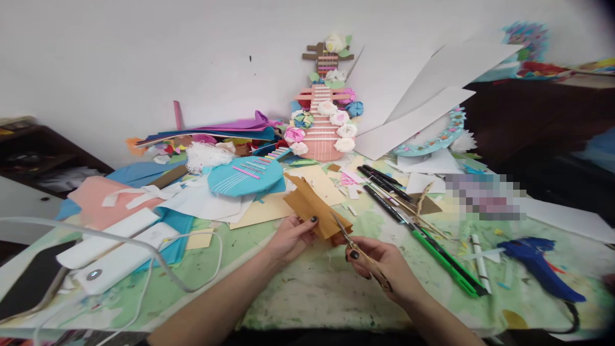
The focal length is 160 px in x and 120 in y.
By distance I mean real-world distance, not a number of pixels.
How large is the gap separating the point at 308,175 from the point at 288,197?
208mm

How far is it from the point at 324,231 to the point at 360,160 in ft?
1.33

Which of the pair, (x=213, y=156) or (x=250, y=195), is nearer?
(x=250, y=195)

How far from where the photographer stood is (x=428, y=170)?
20.80 inches

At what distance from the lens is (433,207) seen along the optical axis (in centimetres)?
42.1

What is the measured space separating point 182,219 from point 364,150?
640mm

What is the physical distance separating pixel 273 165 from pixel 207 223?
267 millimetres

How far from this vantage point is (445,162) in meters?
0.55

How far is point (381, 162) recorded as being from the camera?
57.5 centimetres

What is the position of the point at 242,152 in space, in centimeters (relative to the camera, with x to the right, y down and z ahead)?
(-23.8, -9.9, 58.1)

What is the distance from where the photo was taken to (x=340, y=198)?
443 millimetres

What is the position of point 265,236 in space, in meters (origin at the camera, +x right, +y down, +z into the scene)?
(-0.097, 0.192, 0.363)

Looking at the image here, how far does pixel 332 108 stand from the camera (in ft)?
1.78

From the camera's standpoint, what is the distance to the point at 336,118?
0.55 meters

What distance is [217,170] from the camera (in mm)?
505

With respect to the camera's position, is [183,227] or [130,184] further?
[130,184]

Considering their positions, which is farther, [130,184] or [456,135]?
[130,184]

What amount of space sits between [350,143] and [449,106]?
319 mm

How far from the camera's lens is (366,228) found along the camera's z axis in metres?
0.37

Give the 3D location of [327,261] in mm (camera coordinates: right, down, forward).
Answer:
(39, 231, 317)

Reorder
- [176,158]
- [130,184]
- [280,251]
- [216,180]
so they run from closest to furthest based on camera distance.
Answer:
1. [280,251]
2. [216,180]
3. [130,184]
4. [176,158]

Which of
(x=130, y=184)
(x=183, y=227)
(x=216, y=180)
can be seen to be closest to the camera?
(x=183, y=227)

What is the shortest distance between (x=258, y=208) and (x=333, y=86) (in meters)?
0.59
